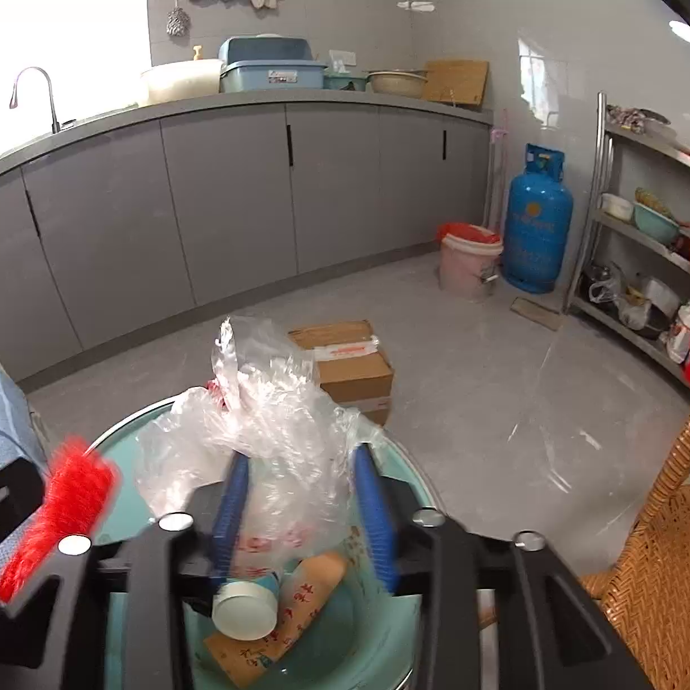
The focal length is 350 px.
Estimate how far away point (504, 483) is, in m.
0.673
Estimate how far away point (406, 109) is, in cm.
106.4
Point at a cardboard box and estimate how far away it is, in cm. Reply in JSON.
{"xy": [356, 371], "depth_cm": 73.3}
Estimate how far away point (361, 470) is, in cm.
10.0
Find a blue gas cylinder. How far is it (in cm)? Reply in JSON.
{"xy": [541, 204], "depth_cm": 102.9}
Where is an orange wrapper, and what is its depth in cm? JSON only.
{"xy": [306, 590], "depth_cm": 26.3}
